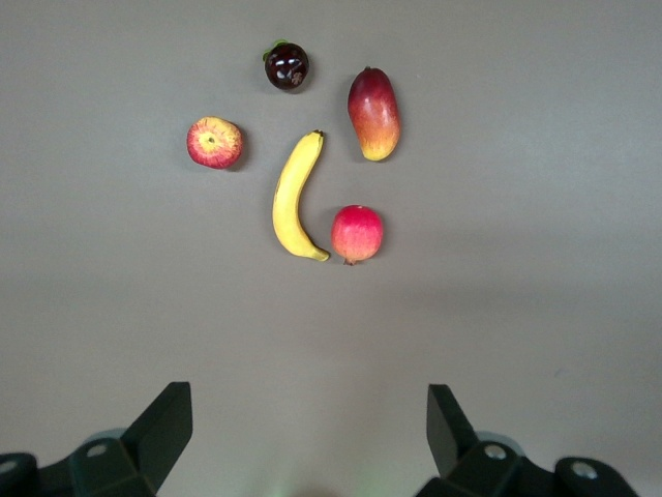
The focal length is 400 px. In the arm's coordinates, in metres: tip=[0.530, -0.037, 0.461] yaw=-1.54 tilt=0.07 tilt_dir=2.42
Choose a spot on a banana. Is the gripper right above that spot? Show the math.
Banana: at (288, 228)
Going straight down, the gripper lands at: (340, 256)
Gap right in the image ≈ -0.076 m
Gap up in the image ≈ 0.041 m
Image right, in the arm's axes = (cos(yaw), sin(yaw)) = (cos(-1.54), sin(-1.54)) = (0.031, -1.000)
Image up, in the arm's axes = (-sin(yaw), cos(yaw)) = (1.000, 0.031)
Move = gap right * image right + gap up * image up = -0.076 * (0.031, -1.000) + 0.041 * (1.000, 0.031) = (0.039, 0.077) m
Target = tip + move = (0.530, -0.037) + (0.039, 0.077) = (0.569, 0.040) m
Distance to move = sqrt(0.039^2 + 0.077^2) = 0.086 m
Lined up (within 0.02 m)? 0.086 >= 0.02, so no
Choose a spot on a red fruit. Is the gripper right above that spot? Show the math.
Red fruit: at (357, 232)
Going straight down, the gripper lands at: (340, 256)
Gap right in the image ≈ 0.024 m
Gap up in the image ≈ 0.036 m
Image right, in the arm's axes = (cos(yaw), sin(yaw)) = (cos(-1.54), sin(-1.54)) = (0.031, -1.000)
Image up, in the arm's axes = (-sin(yaw), cos(yaw)) = (1.000, 0.031)
Move = gap right * image right + gap up * image up = 0.024 * (0.031, -1.000) + 0.036 * (1.000, 0.031) = (0.037, -0.023) m
Target = tip + move = (0.530, -0.037) + (0.037, -0.023) = (0.567, -0.060) m
Distance to move = sqrt(0.037^2 + (-0.023)^2) = 0.044 m
Lined up (within 0.02 m)? 0.044 >= 0.02, so no
